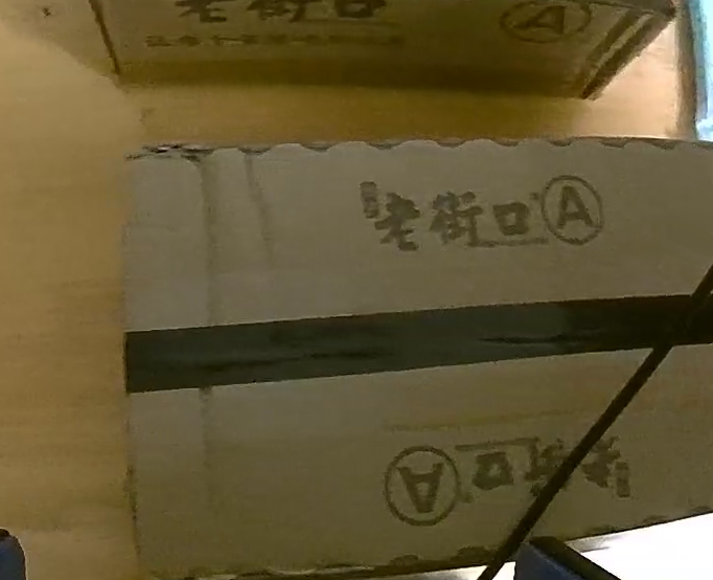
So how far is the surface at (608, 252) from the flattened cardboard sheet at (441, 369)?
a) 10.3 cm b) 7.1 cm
b

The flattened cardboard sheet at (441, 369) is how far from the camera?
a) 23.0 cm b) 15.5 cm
a

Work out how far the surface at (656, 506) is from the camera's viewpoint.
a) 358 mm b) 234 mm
b

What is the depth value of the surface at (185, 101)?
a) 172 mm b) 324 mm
b

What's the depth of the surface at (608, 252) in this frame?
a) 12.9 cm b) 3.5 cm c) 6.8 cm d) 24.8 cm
d

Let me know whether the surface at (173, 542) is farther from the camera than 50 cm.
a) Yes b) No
b

